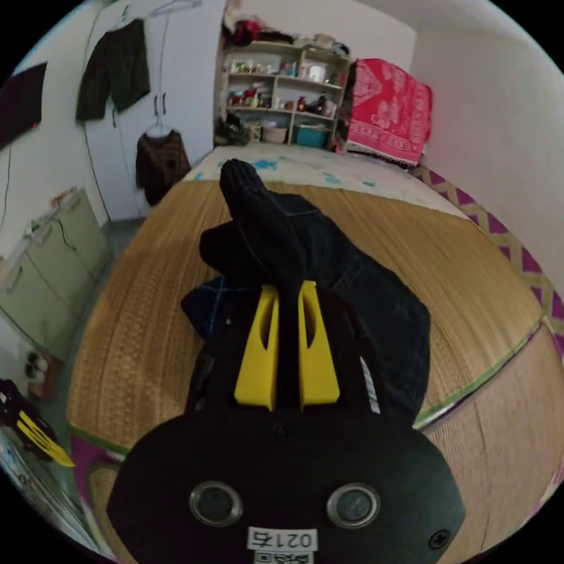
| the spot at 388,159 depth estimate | 166.0cm |
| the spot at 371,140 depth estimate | 154.9cm |
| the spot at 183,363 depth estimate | 26.0cm |
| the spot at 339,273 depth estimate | 33.1cm |
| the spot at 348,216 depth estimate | 67.9cm |
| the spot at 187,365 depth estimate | 25.8cm |
